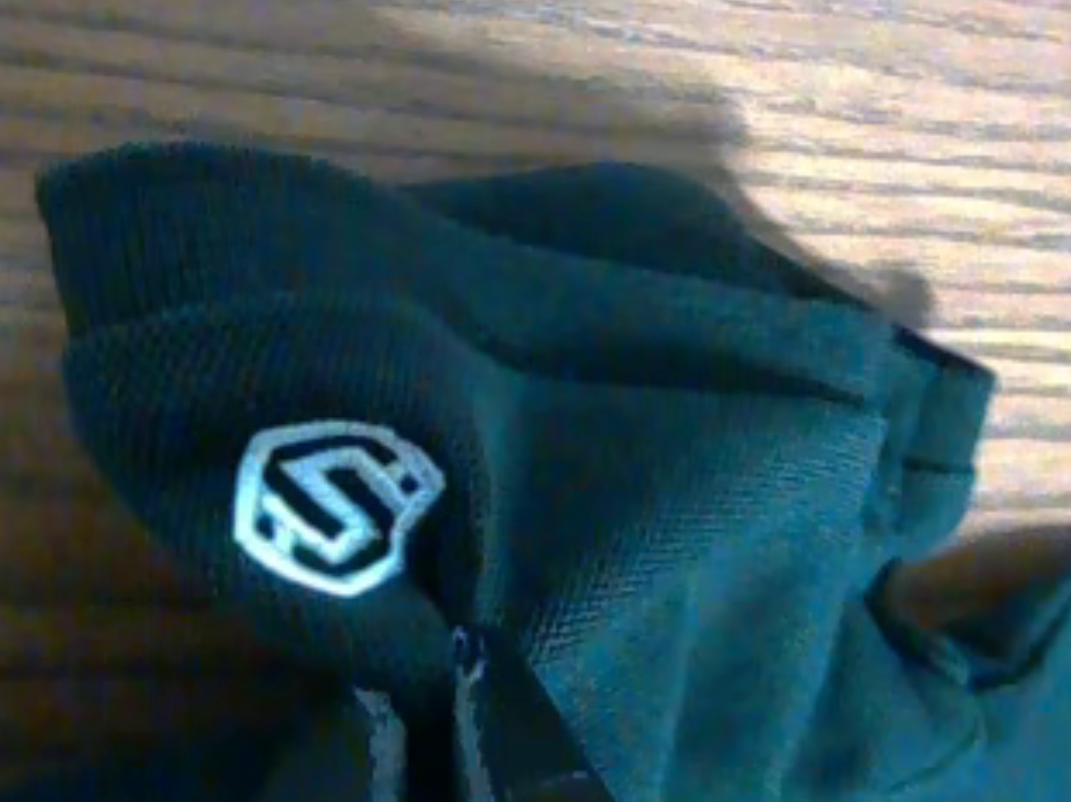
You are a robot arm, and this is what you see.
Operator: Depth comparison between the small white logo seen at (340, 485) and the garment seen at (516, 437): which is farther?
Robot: The garment
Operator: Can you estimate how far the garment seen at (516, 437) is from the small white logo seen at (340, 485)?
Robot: 35 millimeters
